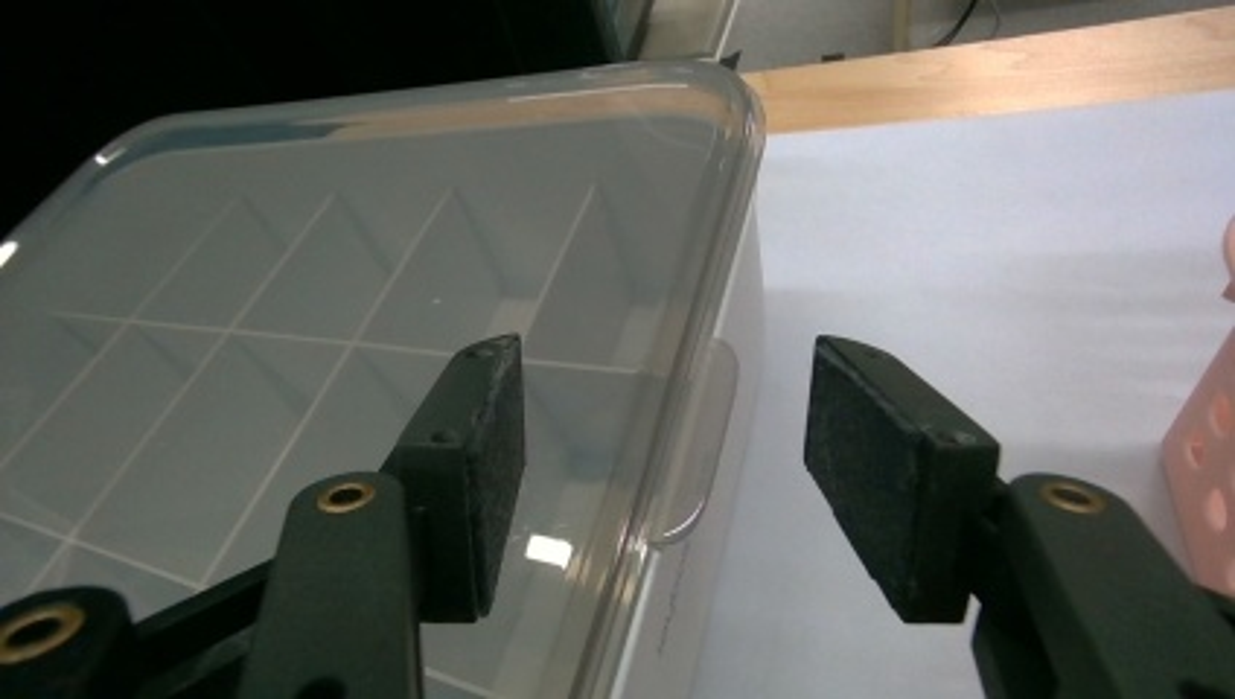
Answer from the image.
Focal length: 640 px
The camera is 186 mm above the tabletop.
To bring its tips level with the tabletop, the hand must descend 95 mm.
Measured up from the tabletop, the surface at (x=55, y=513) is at 58 mm.
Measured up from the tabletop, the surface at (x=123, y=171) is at 84 mm.
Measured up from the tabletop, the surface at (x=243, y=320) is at 59 mm.
